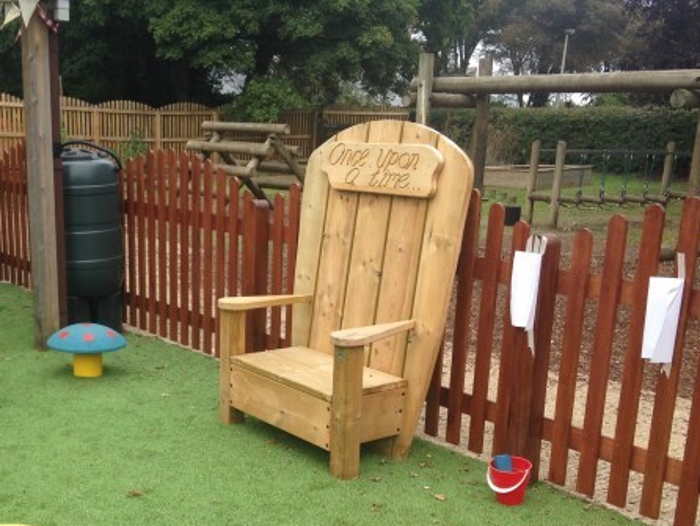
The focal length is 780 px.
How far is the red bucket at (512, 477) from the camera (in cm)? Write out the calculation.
Edge pixels: (508, 454), (508, 506)
True size: about 23.7 cm
Apparent size = 506 - 454 = 52 px
Depth = focal length * true size / apparent size = 780 * 23.7 / 52 = 355.5 cm
